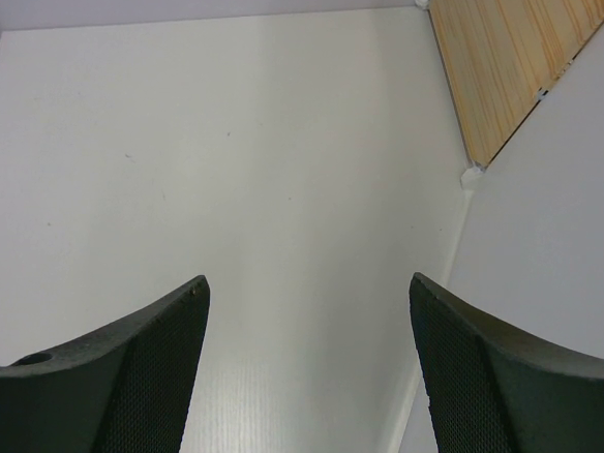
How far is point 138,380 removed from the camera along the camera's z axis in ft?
0.292

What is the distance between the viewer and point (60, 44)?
579 millimetres

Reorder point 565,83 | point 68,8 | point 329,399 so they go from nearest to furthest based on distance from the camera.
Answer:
point 565,83, point 329,399, point 68,8

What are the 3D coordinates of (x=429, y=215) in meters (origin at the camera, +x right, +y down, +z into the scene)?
(0.154, -0.013, 0.484)

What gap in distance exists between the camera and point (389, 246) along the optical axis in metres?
0.470

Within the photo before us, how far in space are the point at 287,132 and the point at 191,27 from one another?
0.228 m

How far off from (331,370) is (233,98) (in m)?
0.366

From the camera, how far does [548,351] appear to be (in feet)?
0.256

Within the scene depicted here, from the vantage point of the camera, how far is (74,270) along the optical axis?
460mm

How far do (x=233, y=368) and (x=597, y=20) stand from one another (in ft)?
1.416

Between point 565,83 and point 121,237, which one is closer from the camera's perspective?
point 565,83

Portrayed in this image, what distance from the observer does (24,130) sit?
1.730 ft

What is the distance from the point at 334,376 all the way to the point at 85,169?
1.278 ft

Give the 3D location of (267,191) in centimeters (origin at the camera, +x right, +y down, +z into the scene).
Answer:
(-4.2, -4.2, 49.6)

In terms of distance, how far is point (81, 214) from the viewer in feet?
1.590

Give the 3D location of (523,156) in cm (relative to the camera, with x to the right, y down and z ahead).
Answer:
(20.9, -6.6, 37.7)

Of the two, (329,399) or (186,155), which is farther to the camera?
(186,155)

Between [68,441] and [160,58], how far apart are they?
593mm

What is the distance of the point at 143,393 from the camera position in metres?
0.092

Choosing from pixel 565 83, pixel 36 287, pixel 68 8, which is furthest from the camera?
pixel 68 8

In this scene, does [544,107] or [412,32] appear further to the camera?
[412,32]

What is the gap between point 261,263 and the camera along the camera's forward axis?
1.519 ft

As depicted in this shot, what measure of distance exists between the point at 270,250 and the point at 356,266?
10.0cm
